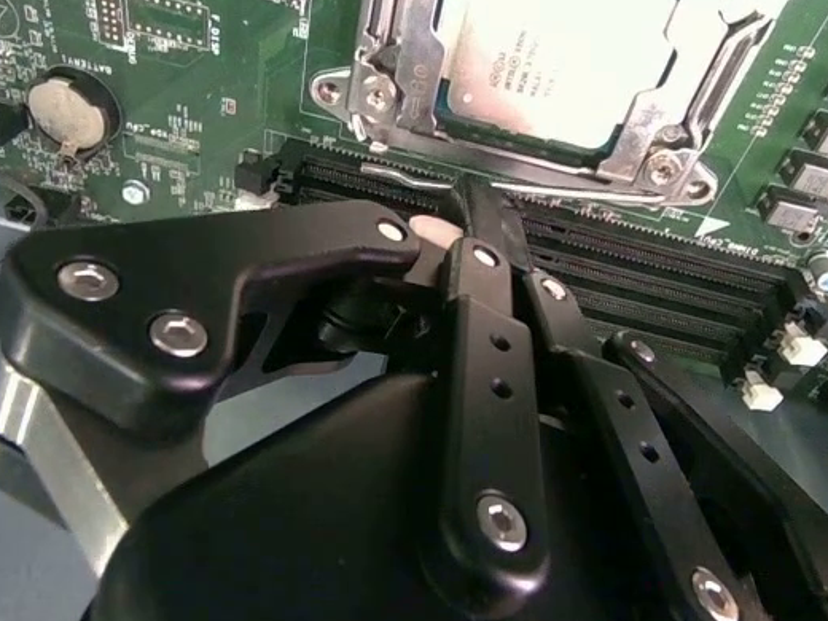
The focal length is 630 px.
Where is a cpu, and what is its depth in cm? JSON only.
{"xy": [566, 27], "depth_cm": 13.1}
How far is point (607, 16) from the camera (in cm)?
12.9
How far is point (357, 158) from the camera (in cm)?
16.6
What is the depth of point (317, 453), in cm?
7.0
